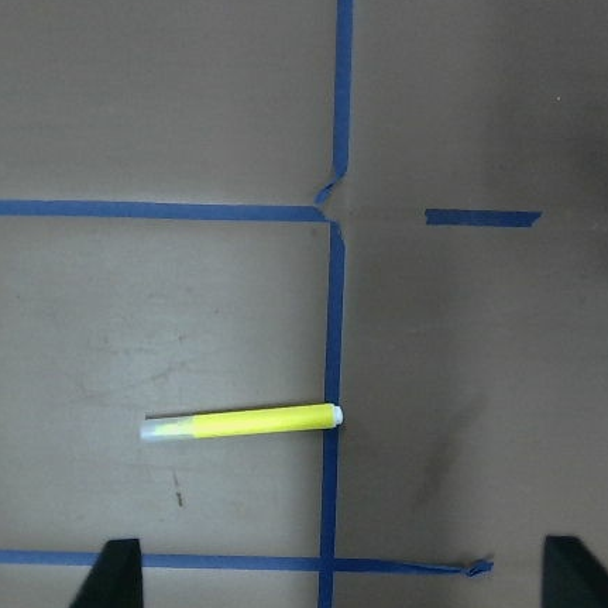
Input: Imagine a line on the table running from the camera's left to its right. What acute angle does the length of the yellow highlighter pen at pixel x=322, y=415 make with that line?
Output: Roughly 6 deg
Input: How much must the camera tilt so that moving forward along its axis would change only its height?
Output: Roughly 7 deg
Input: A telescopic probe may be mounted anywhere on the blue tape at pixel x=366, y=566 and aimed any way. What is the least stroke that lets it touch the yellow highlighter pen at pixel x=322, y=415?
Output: Roughly 98 millimeters
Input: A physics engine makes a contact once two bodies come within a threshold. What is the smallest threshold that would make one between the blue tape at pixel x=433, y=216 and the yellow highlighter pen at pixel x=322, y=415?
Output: Roughly 130 millimeters
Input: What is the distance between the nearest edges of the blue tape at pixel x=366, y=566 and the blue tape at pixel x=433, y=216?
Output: Roughly 227 millimeters
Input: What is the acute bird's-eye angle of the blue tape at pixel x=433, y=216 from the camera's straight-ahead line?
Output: Roughly 87 deg
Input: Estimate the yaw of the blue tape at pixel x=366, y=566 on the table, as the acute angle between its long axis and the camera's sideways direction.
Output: Roughly 0 deg
